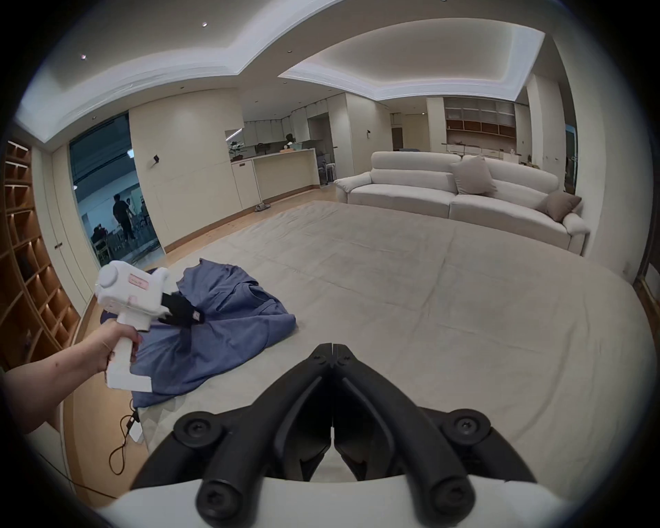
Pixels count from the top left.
Question: How much distance separates the camera from the point at <195, 343>?
A: 29.5 cm B: 16.7 cm
Answer: A: 29.5 cm

Question: Could you estimate how far the point at <490, 246> is from the camera?
A: 50.5 cm B: 23.3 cm
Answer: A: 50.5 cm

Question: How much more depth does the point at <451, 178> have than the point at <478, 338>?
A: 283.3 cm B: 146.3 cm
Answer: B: 146.3 cm

